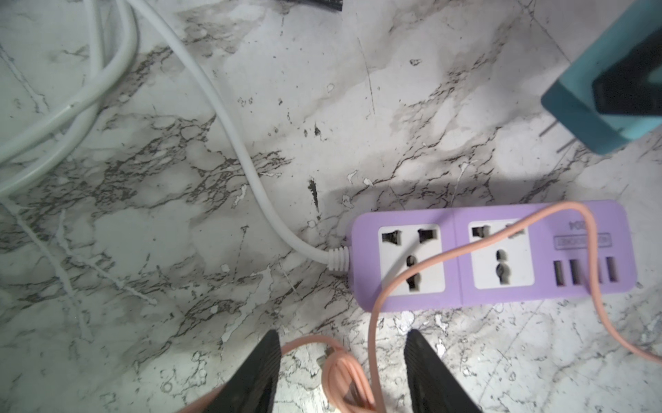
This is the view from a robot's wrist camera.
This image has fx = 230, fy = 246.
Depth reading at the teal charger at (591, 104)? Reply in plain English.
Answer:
The range from the camera to the teal charger at (591, 104) is 4.0 inches.
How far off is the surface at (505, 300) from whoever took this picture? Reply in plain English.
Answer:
The estimated depth of the surface at (505, 300) from the camera is 4.6 inches.
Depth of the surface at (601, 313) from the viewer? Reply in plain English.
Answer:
The distance from the camera to the surface at (601, 313) is 5.3 inches.
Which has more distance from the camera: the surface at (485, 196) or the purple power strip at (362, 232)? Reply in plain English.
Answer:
Of the purple power strip at (362, 232) and the surface at (485, 196), the more remote from the camera is the surface at (485, 196).
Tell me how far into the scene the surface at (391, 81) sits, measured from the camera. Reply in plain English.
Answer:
The distance from the camera to the surface at (391, 81) is 6.2 inches.
